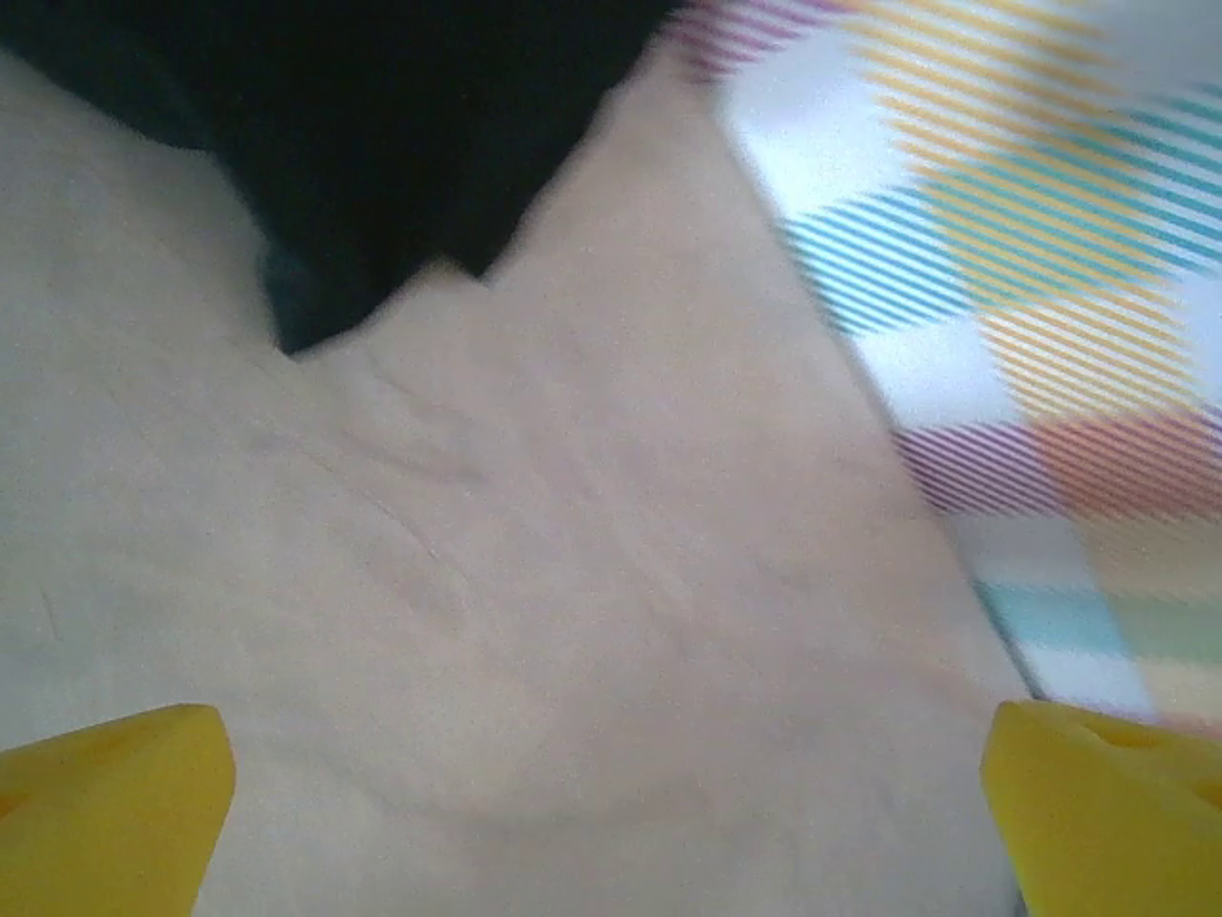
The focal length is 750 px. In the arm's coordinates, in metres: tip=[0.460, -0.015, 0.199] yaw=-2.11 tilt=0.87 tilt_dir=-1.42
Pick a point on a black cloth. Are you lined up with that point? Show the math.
Black cloth: at (388, 134)
Going straight down, the gripper lands at: (199, 601)
Gap right in the image ≈ 0.044 m
Gap up in the image ≈ 0.147 m
Image right, in the arm's axes = (cos(yaw), sin(yaw)) = (cos(-2.11), sin(-2.11)) = (-0.513, -0.858)
Image up, in the arm's axes = (-sin(yaw), cos(yaw)) = (0.858, -0.513)
Move = gap right × image right + gap up × image up = 0.044 × (-0.513, -0.858) + 0.147 × (0.858, -0.513) = (0.104, -0.113) m
Target = tip + move = (0.460, -0.015) + (0.104, -0.113) = (0.564, -0.128) m
Distance to move = √(0.104² + (-0.113)²) = 0.154 m
Lined up (within 0.02 m)? 0.154 ≥ 0.02, so no
